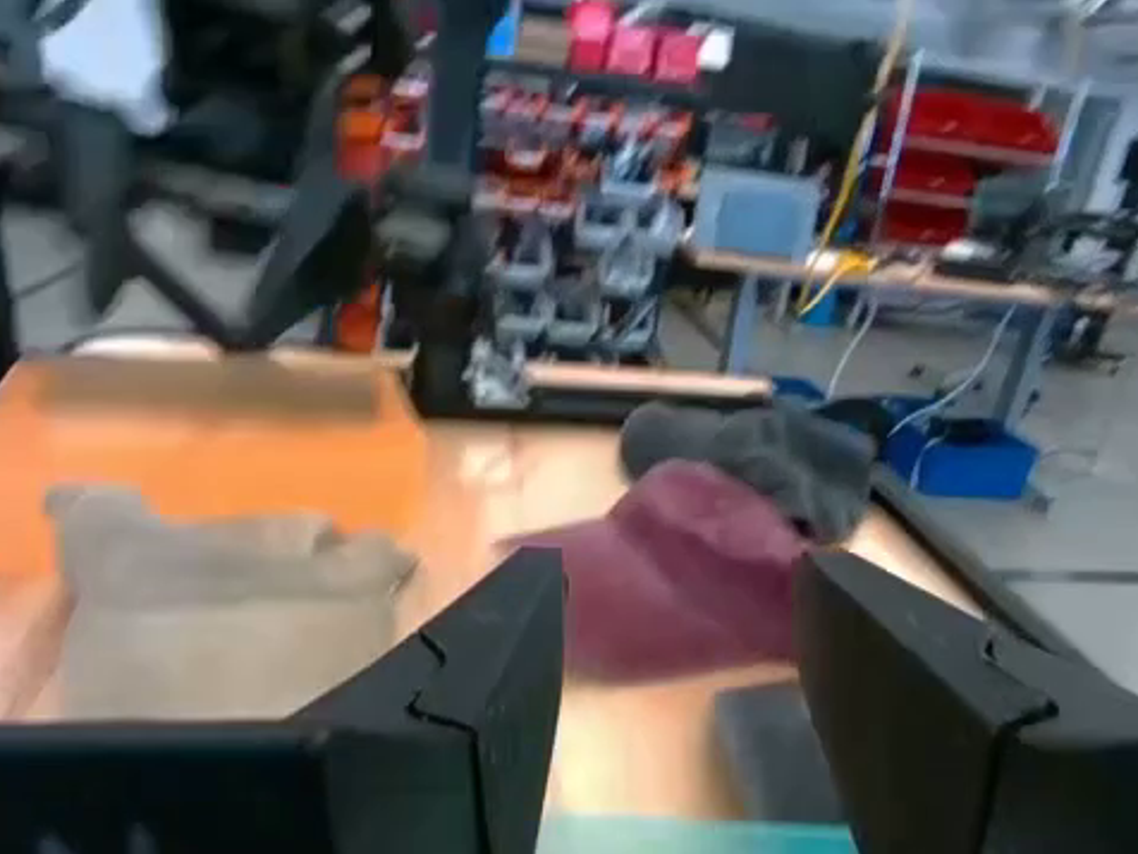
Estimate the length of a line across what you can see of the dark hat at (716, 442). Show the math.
Physical size ~ 20.1 cm
Endpoints: (633, 414), (865, 494)
Apparent size = sqrt((865 - 633)**2 + (494 - 414)**2) = 245 px
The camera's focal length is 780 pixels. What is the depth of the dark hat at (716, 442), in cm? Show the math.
Distance = focal length * physical size / apparent size = 780 * 20.1 / 245 = 64.0 cm
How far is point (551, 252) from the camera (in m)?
2.269
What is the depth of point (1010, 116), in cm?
387.1
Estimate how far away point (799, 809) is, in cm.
30.3
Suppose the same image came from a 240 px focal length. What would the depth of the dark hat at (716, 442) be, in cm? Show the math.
Distance = focal length * physical size / apparent size = 240 * 20.1 / 245 = 19.7 cm
